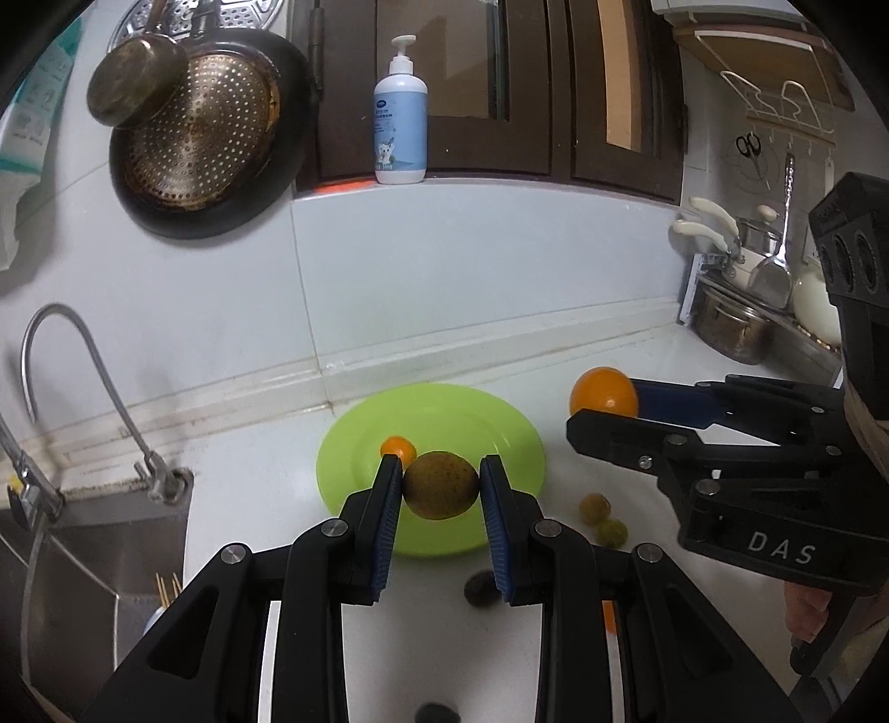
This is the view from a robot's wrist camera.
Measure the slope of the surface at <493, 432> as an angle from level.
Roughly 18°
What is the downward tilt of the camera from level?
Roughly 31°
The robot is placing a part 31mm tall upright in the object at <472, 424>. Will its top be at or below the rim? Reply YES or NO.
NO
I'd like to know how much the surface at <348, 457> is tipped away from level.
Roughly 17°
